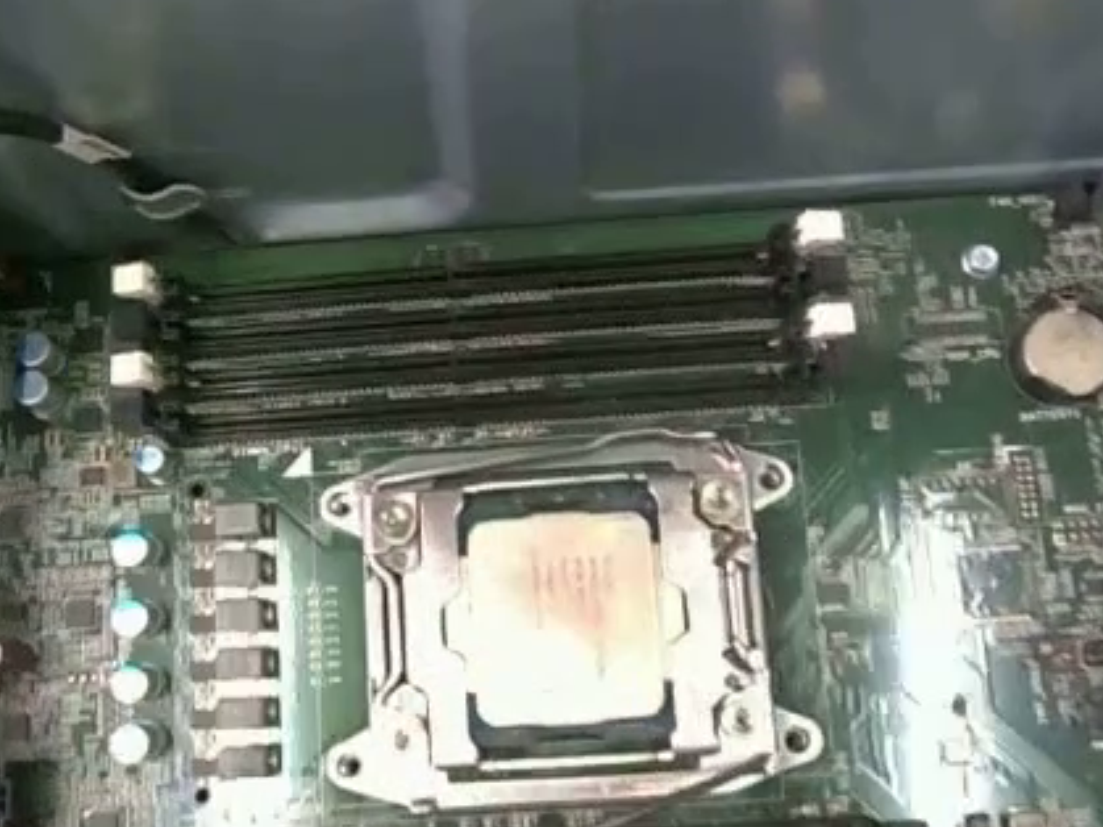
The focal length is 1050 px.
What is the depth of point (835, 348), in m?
0.22
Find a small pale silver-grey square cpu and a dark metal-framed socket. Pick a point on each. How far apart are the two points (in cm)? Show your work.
Small pale silver-grey square cpu: at (556, 609), depth: about 21.9 cm
Dark metal-framed socket: at (743, 636), depth: about 21.9 cm
Difference across the image: about 4.0 cm
Depth difference = 21.9 - 21.9 = 0.0 cm
Distance = sqrt(difference across the image^2 + depth difference^2) = sqrt(4.0^2 + 0.0^2) = 4.0 cm
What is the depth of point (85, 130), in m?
0.20
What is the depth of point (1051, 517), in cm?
22.6
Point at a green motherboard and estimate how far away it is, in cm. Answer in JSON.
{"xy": [1017, 636], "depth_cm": 22.2}
